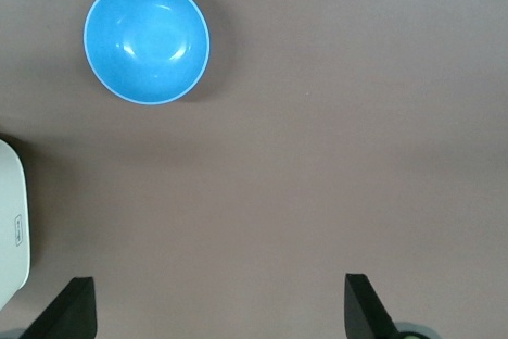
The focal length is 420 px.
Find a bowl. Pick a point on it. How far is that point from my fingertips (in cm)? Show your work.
Where the fingertips would meet: pixel (222, 283), depth ≈ 16.4 cm
Bowl: pixel (144, 29), depth ≈ 49.0 cm
Ahead = object depth - fingertip depth = 49.0 - 16.4 = 32.6 cm
Right of the fingertips ≈ -11.1 cm
Down from the fingertips ≈ -17.2 cm
Total distance = √(ahead² + right² + down²) = √(32.6² + (-11.1)² + (-17.2)²) = 38.5 cm
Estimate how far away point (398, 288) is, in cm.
60.1
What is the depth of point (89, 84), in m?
0.519
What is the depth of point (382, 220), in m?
0.570
